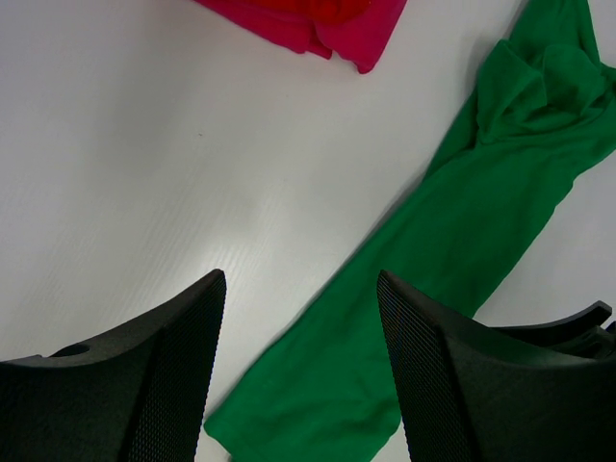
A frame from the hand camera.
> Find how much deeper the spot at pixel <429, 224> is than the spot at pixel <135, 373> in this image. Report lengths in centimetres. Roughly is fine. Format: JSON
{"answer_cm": 31}
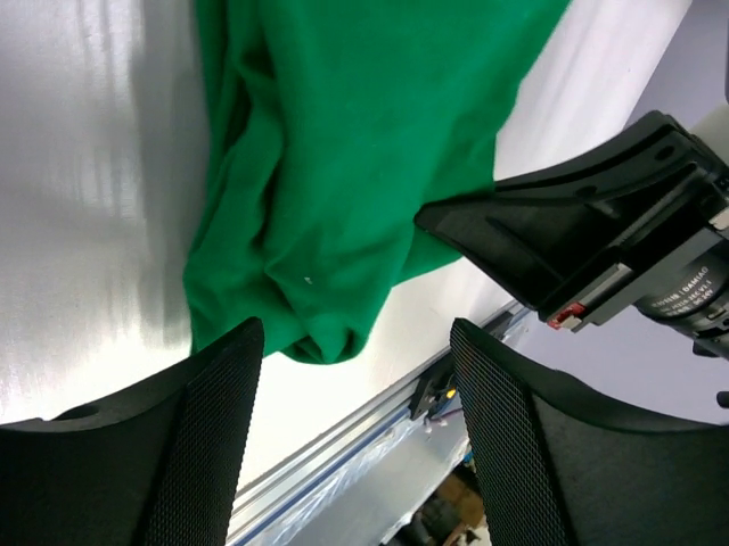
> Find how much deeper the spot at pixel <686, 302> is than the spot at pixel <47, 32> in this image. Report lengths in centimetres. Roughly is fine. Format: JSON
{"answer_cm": 11}
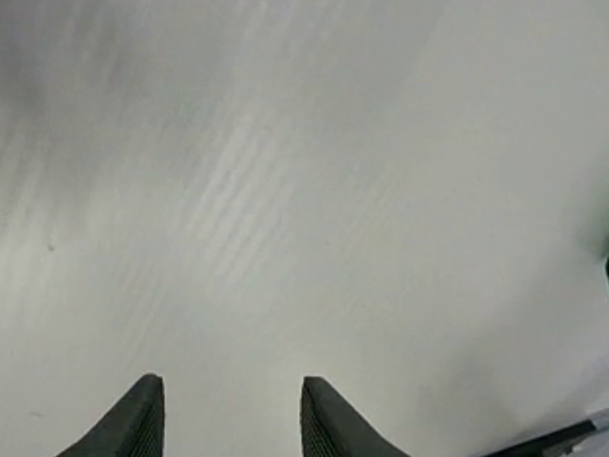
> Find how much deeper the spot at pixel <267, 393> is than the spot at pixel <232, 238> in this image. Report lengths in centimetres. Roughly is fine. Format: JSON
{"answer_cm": 9}
